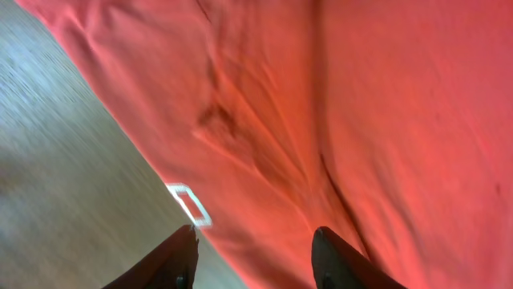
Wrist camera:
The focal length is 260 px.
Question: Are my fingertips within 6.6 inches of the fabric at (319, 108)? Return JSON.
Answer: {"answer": true}

